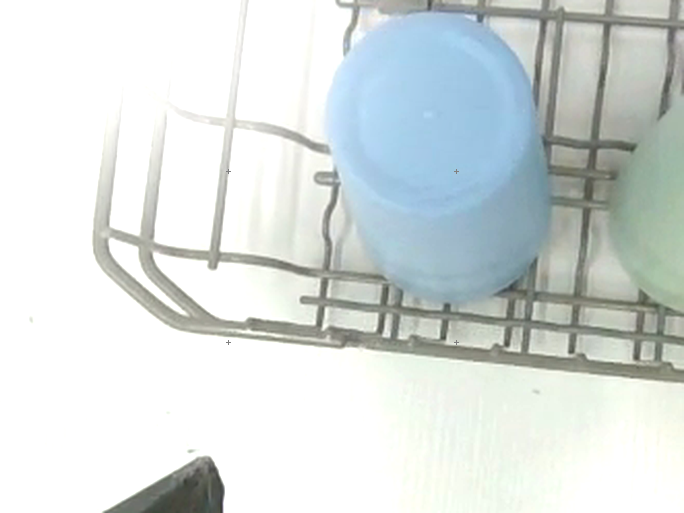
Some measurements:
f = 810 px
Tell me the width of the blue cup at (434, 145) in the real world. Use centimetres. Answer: 6.1 cm
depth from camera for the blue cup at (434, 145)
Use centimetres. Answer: The depth is 22.9 cm.
